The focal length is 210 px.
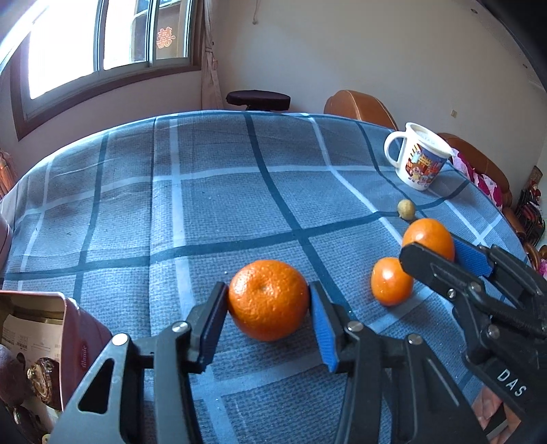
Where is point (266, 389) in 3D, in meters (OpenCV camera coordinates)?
(0.000, 0.091, 0.097)

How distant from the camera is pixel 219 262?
0.510 ft

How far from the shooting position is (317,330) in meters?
0.09

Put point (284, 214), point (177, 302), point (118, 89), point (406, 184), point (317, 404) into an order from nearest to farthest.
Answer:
point (317, 404), point (177, 302), point (284, 214), point (406, 184), point (118, 89)

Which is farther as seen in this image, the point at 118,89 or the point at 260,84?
the point at 260,84

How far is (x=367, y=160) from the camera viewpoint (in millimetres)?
311

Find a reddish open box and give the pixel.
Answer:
(38,342)

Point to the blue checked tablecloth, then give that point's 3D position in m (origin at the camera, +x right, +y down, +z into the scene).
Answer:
(205,205), at (-0.060, -0.028, 0.196)

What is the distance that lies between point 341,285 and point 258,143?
8.04 inches

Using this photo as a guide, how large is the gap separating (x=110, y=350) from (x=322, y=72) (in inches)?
97.02

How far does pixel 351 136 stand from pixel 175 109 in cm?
177.4

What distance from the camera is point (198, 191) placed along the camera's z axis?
208 mm

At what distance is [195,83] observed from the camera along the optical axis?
158.8cm

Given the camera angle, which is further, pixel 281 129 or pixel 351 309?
pixel 281 129

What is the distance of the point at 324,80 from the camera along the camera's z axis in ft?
5.66

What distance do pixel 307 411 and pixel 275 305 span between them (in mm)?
73

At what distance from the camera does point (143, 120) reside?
224mm

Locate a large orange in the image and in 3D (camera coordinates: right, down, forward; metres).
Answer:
(268,299), at (0.001, 0.033, 0.100)

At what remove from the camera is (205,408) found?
0.08 m

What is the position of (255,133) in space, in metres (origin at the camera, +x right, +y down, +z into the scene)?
(-0.016, -0.137, 0.261)
